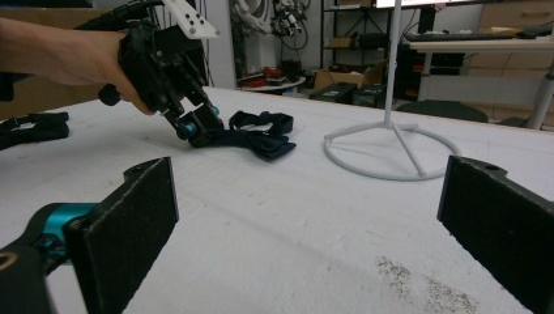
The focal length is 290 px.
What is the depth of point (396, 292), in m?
0.151
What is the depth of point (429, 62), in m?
1.573
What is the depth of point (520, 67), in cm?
166.7
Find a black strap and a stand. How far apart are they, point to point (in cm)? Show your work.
Black strap: at (268, 143), depth ≈ 30.6 cm
Stand: at (387, 124), depth ≈ 30.1 cm
Difference in the image plane ≈ 12.8 cm
Depth difference = 30.6 − 30.1 = 0.5 cm
Straight-line distance = √(difference in the image plane² + depth difference²) = √(12.8² + 0.5²) = 12.8 cm
